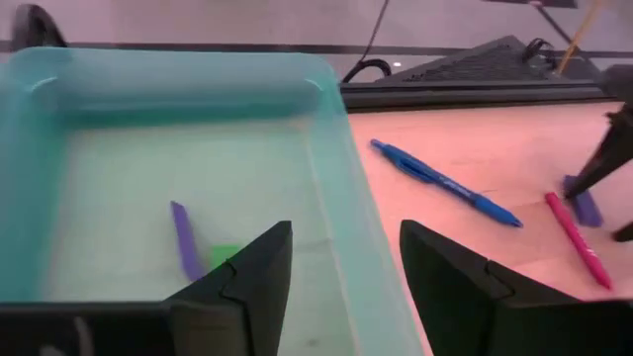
approach-axis distance from the gripper tips to the teal translucent plastic bin at (340,178) (centimeters)	14
the blue pen at (446,182) along-axis offset from the gripper tips (centimeters)	16
sideways alignment to the blue pen at (446,182) (centimeters; use signs: + is right)	10
